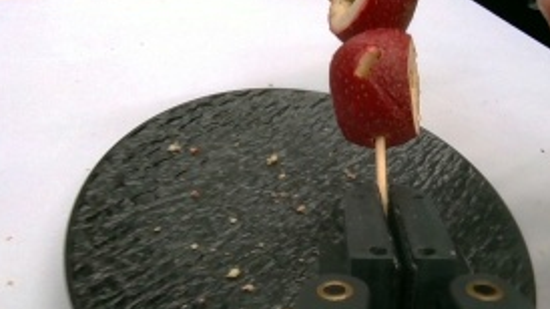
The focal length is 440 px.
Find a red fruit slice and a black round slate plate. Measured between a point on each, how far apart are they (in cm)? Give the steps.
Red fruit slice: at (372, 63), depth ≈ 9.6 cm
Black round slate plate: at (193, 209), depth ≈ 20.3 cm
Offset across the image ≈ 8.3 cm
Depth offset = 20.3 - 9.6 = 10.7 cm
Total distance = sqrt(offset across the image^2 + depth offset^2) = sqrt(8.3^2 + 10.7^2) = 13.5 cm
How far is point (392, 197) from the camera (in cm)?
10.5
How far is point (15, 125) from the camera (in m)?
0.233
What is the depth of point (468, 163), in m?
0.257
